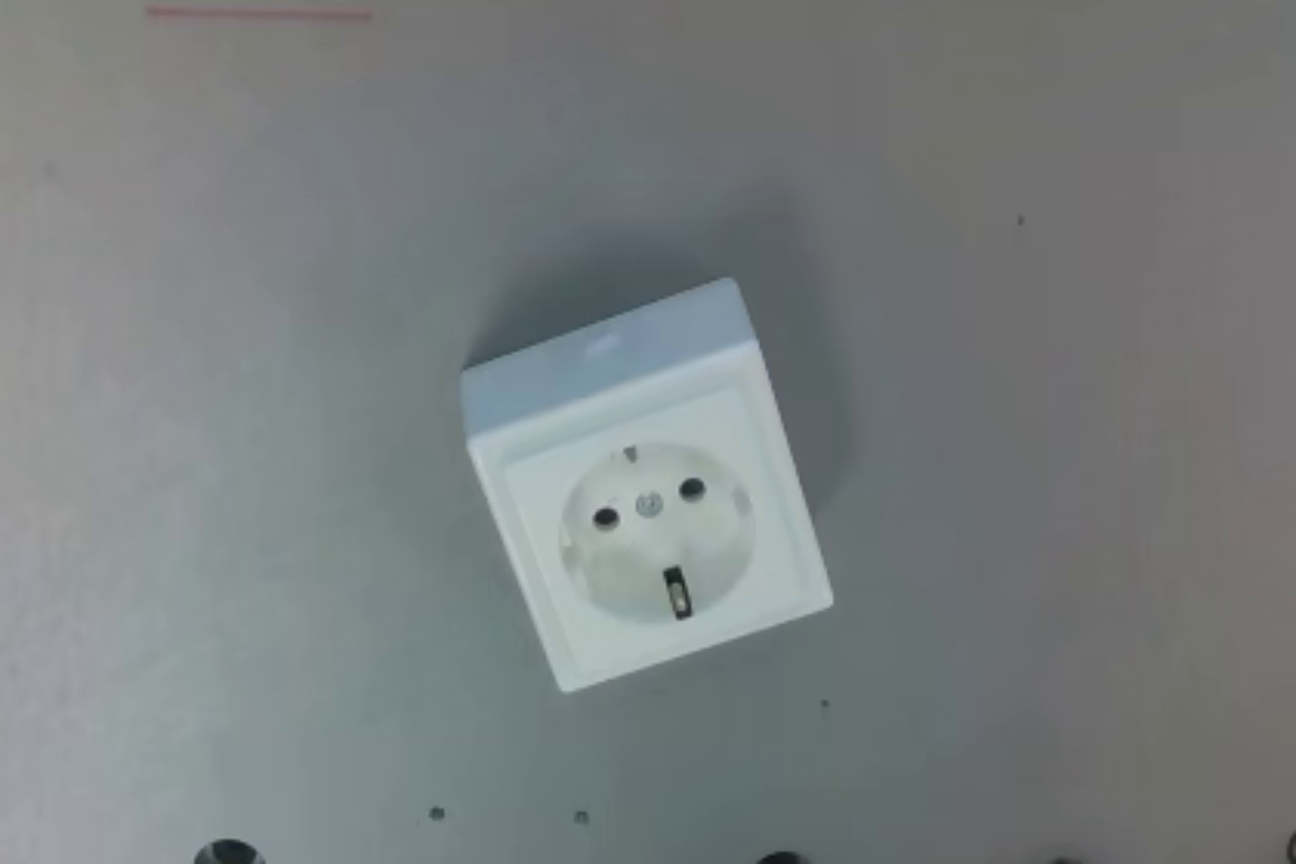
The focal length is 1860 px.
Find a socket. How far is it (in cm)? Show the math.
Pixel: (627, 448)
Edge pixels: (590, 328), (697, 650)
Apparent size = √((697 − 590)² + (650 − 328)²) = 339 px
Real size ≈ 7.3 cm
Depth = focal length × real size / apparent size = 1860 × 7.3 / 339 = 40.1 cm
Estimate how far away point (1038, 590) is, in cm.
43.9
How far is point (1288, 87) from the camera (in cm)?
38.7
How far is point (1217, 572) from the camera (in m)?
0.437
